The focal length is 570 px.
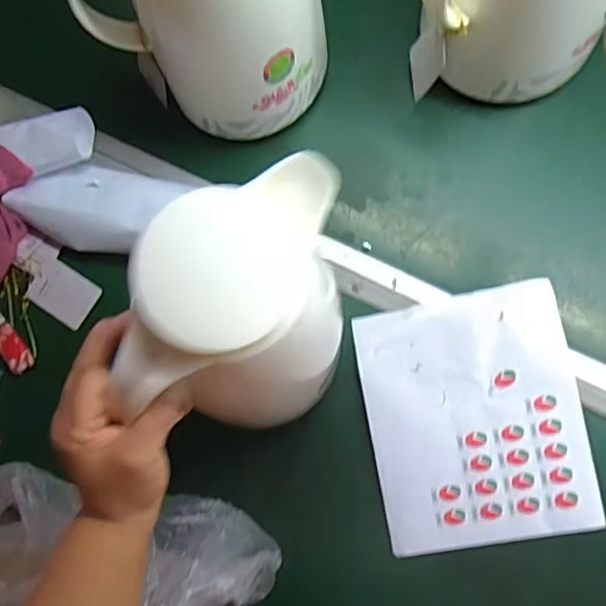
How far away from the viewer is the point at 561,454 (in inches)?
20.33

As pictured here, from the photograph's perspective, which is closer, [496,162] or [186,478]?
[186,478]

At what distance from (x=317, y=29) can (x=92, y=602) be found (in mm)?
497

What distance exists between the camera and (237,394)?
1.348 feet

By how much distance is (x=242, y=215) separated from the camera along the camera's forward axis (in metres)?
0.326

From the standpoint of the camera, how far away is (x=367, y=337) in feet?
1.788

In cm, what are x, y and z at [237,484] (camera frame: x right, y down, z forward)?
(-6.7, 18.5, 55.1)

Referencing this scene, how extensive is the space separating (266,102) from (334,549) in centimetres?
44.5

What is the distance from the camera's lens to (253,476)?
1.818 ft

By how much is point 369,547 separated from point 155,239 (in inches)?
16.20

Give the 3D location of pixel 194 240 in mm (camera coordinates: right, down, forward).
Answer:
(-60, -32, 314)

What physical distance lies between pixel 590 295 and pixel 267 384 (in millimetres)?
332

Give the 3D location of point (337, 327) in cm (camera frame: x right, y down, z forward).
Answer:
(2.6, 2.2, 45.3)

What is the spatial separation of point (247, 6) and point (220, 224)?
0.240m

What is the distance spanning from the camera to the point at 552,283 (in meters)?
0.555

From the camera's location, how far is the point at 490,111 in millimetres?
597

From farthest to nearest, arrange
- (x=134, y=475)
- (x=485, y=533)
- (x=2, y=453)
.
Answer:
(x=2, y=453) > (x=485, y=533) > (x=134, y=475)

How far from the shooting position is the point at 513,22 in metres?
0.511

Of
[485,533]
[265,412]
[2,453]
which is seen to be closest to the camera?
[265,412]

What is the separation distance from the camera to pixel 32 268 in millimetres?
597

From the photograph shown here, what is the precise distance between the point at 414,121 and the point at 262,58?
176 mm

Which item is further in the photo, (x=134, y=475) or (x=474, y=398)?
(x=474, y=398)
